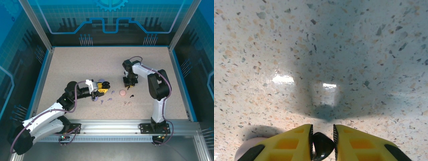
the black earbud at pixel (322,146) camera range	8.6 cm
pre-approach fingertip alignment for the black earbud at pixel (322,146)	0.0 cm to the left, 0.4 cm down
